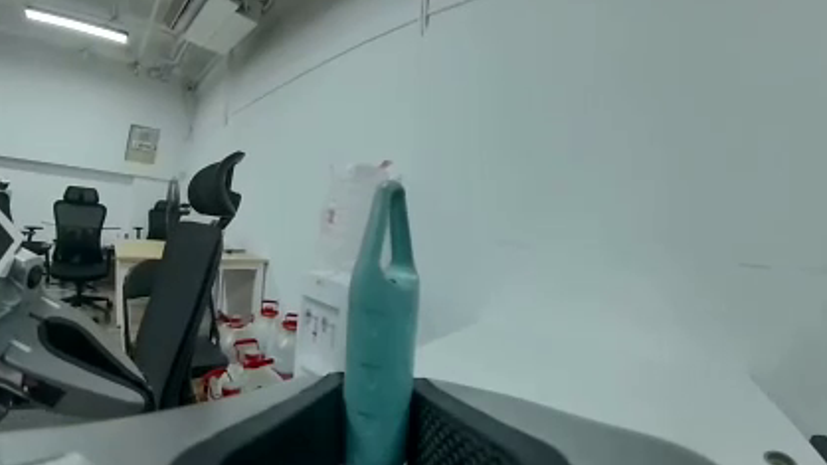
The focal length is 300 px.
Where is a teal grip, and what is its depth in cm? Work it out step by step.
Position in the image: (384, 293)
Opposite edges: (347, 364), (412, 367)
Size in the image = √((412 - 347)² + (367 - 364)²) = 65 px
Physical size ≈ 1.9 cm
Depth = focal length · physical size / size in the image = 300 · 1.9 / 65 = 8.8 cm
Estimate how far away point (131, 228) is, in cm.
367.4
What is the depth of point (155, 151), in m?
3.784
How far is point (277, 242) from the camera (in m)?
1.964
